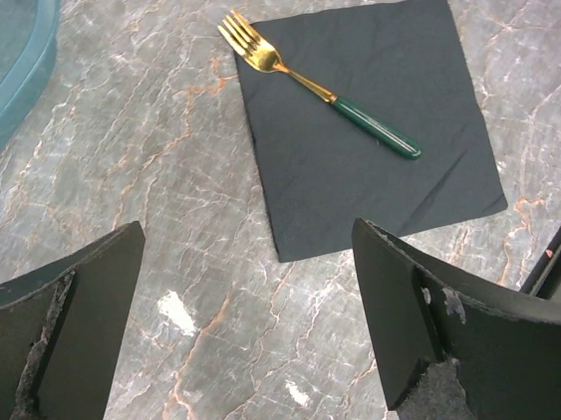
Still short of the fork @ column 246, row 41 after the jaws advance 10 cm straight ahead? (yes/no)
yes
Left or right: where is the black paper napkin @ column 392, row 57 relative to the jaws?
That's right.
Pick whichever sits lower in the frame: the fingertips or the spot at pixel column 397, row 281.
In the frame, the spot at pixel column 397, row 281 appears lower than the fingertips.
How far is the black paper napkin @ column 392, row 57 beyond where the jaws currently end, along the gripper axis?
About 8 in.
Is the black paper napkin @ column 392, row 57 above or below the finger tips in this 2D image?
In the 2D image, the black paper napkin @ column 392, row 57 is above the finger tips.
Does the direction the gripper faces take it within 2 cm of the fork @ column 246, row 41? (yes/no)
no
